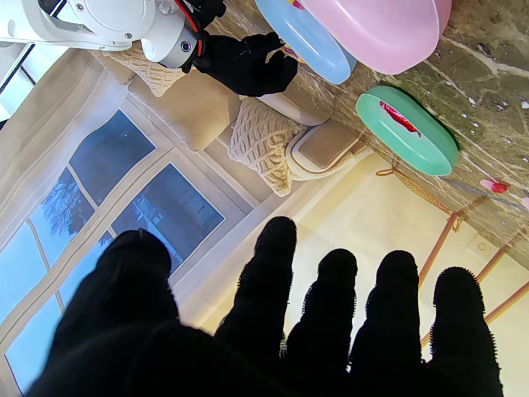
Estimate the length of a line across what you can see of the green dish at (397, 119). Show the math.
Real size ≈ 12.2 cm
Edges: (367, 92), (452, 170)
Size in the image = √((452 - 367)² + (170 - 92)²) = 115 px
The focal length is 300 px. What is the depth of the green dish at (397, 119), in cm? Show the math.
Distance = focal length × real size / size in the image = 300 × 12.2 / 115 = 31.8 cm
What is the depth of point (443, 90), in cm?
24.4
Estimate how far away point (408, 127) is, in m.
0.321
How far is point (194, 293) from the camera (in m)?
0.595
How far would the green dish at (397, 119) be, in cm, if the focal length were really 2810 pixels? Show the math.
Distance = focal length × real size / size in the image = 2810 × 12.2 / 115 = 298.1 cm
